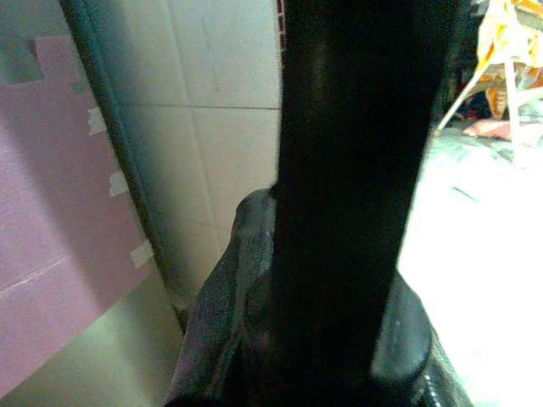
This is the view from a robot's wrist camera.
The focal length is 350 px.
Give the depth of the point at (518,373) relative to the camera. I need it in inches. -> 33.5 inches
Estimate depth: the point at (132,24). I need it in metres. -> 0.562 metres
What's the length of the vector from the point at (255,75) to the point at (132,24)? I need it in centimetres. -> 24.8 centimetres
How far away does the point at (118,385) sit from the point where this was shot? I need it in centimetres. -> 62.5 centimetres
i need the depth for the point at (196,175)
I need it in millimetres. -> 647 millimetres
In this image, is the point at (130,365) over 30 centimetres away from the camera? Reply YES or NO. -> YES
